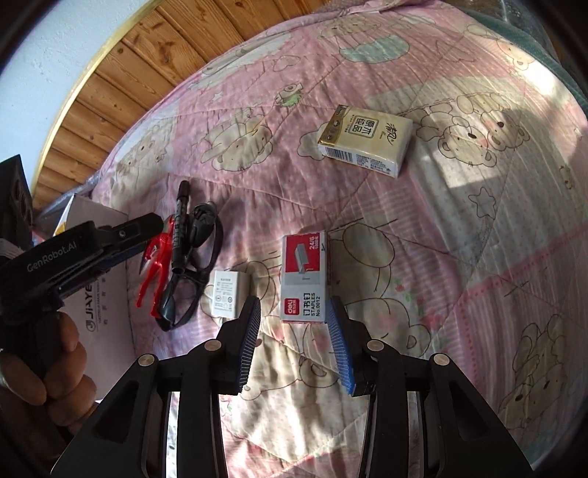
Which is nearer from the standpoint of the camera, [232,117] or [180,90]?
[232,117]

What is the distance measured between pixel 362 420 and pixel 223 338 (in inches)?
5.82

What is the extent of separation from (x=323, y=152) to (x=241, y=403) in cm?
25.6

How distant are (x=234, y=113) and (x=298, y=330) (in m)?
0.289

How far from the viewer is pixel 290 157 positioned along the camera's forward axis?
22.2cm

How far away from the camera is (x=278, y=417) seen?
0.539 feet

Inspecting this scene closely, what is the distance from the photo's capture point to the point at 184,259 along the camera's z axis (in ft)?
0.677

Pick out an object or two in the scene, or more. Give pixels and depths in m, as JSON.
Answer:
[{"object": "red staple box", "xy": [304, 278], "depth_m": 0.171}, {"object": "cream tissue pack", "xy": [366, 136], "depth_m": 0.169}]

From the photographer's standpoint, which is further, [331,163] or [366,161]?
[331,163]

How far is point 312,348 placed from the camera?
17.1cm

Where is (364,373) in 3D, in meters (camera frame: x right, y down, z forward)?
(0.026, 0.046, 0.069)

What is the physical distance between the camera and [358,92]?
0.211 meters

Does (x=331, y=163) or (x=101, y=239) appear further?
(x=331, y=163)

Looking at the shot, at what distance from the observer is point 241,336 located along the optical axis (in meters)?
0.087

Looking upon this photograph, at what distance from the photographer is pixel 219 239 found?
8.96 inches

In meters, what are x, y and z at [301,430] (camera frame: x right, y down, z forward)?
(0.010, 0.168, 0.154)

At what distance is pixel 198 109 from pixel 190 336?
1.188 feet

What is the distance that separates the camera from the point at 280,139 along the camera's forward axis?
0.763 feet
